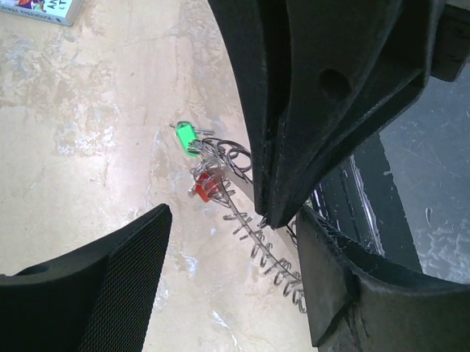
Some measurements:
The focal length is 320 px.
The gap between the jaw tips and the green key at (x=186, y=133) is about 0.30 meters.
